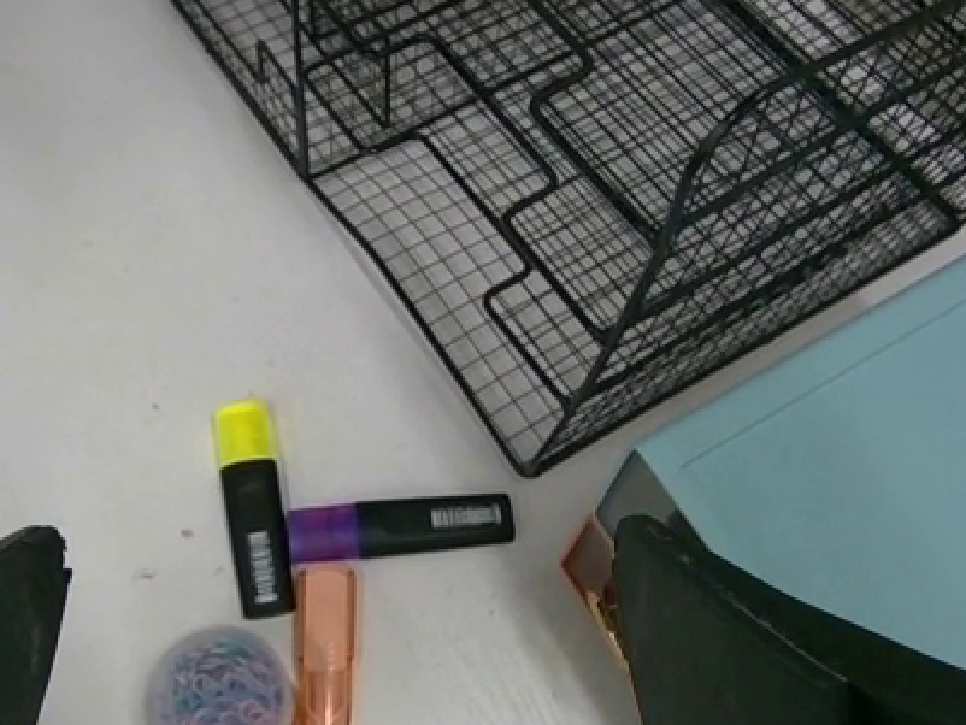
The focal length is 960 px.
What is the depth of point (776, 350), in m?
0.490
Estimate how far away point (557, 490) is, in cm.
45.9
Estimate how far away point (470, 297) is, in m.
0.504
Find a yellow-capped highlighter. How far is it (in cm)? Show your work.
Location: (246, 437)
Endpoints: (239, 404), (269, 614)
Size in pixels = sqrt((269 - 239)^2 + (614 - 404)^2) = 212 px
True size: about 10.2 cm
Distance from the camera = focal length * true size / size in pixels = 960 * 10.2 / 212 = 46.2 cm
